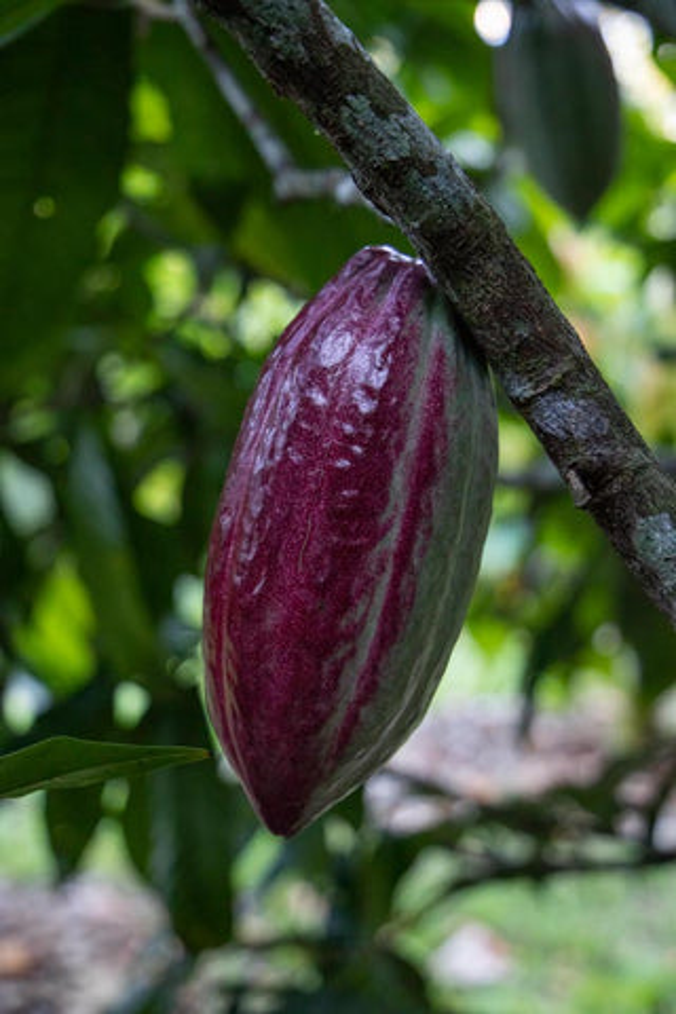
What's the camera depth reading for the purple cacao pod located at (345,539)?
1: 110.0 cm 2: 55.8 cm
2: 55.8 cm
What's the range from the camera to the green leaf located at (189,833)?
1: 140.6 cm 2: 87.5 cm 3: 225.9 cm
2: 87.5 cm
Which one's nearer, the spot at pixel (543,328) or the spot at pixel (60,305)?
1: the spot at pixel (60,305) 2: the spot at pixel (543,328)
2: the spot at pixel (543,328)
